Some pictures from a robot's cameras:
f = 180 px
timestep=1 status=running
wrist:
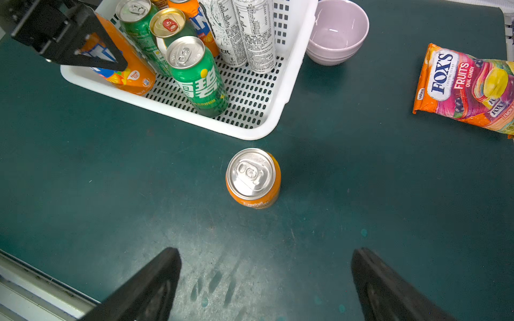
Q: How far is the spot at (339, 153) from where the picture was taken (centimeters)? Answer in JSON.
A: {"estimate_cm": 32.1}
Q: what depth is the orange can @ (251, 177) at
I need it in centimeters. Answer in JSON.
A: {"estimate_cm": 19.9}
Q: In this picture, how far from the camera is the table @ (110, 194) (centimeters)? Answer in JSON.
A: {"estimate_cm": 32.7}
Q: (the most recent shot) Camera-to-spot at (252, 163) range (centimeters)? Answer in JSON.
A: {"estimate_cm": 20.5}
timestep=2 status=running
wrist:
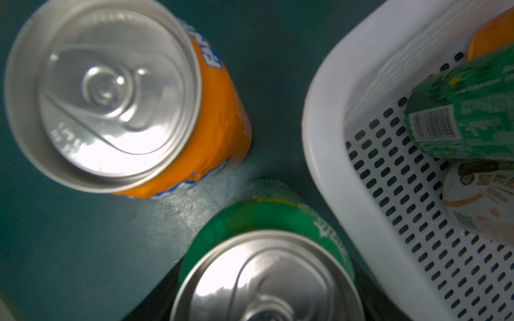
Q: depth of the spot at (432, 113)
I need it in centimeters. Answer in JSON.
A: {"estimate_cm": 13.3}
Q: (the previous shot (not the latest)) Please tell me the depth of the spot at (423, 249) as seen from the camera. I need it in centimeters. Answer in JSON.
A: {"estimate_cm": 27.1}
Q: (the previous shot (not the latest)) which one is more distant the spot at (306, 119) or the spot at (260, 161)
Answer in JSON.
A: {"estimate": "spot at (306, 119)"}
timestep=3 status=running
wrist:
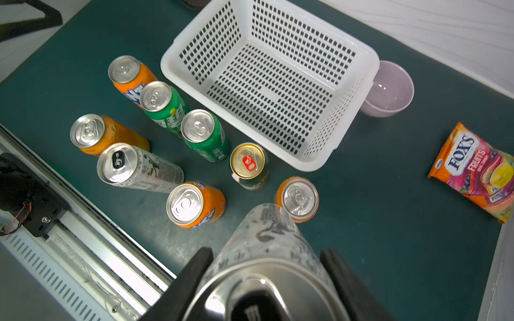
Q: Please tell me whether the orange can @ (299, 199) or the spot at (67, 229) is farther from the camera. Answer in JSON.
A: {"estimate": "spot at (67, 229)"}
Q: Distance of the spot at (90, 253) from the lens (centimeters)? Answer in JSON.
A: {"estimate_cm": 35.4}
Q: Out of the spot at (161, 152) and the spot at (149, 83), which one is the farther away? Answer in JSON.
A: {"estimate": "spot at (161, 152)"}
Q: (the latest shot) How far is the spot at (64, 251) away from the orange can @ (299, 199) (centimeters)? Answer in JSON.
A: {"estimate_cm": 46.4}
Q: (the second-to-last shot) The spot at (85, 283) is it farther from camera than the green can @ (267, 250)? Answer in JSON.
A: {"estimate": true}
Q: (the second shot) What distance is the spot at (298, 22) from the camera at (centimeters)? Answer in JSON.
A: {"estimate_cm": 17.1}
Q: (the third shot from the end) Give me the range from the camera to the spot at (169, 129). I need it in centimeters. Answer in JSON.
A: {"estimate_cm": 35.8}
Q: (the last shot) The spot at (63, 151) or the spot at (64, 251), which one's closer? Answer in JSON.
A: {"estimate": "spot at (64, 251)"}
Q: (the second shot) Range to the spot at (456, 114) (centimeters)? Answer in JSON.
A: {"estimate_cm": 11.5}
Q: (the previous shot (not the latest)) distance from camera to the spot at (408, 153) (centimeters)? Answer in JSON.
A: {"estimate_cm": 16.5}
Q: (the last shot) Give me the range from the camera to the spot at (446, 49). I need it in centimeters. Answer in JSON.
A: {"estimate_cm": 44.5}
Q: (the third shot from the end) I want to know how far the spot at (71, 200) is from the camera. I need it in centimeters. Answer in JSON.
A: {"estimate_cm": 32.9}
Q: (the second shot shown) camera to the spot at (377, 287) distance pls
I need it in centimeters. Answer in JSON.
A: {"estimate_cm": 6.2}
